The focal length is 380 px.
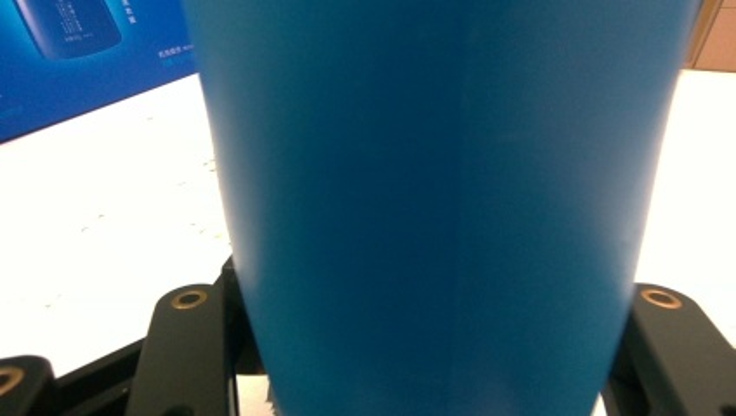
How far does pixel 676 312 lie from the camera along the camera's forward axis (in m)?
0.067

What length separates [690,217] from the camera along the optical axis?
16.6cm

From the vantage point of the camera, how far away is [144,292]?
6.12 inches

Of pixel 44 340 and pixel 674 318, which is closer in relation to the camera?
pixel 674 318

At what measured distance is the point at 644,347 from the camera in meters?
0.060

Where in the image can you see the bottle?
[434, 200]

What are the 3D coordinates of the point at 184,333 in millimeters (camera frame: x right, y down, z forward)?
(-32, 22, 66)

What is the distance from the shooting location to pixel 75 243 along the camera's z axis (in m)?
0.186

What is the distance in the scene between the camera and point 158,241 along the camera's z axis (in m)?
0.181

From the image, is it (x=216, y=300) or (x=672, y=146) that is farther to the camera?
(x=672, y=146)

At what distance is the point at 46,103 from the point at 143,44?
0.335ft

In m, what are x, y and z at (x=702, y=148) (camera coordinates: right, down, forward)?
(0.189, -0.033, 0.211)

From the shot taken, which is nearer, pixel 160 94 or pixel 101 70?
pixel 101 70

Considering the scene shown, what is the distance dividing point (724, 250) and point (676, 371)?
0.135 meters

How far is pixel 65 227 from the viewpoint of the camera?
0.198 m

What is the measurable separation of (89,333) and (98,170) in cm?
15.0

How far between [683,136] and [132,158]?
352 millimetres

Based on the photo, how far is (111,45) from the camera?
0.344 metres
